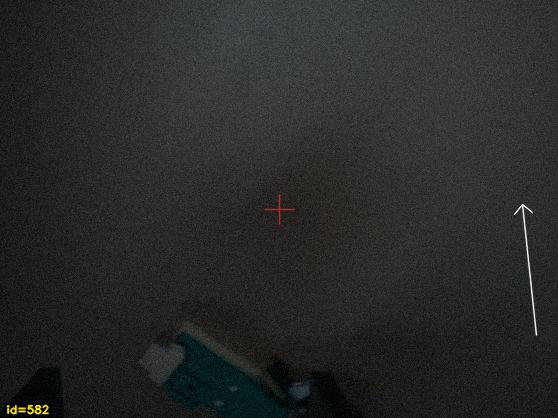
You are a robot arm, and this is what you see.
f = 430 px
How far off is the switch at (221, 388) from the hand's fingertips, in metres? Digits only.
0.209

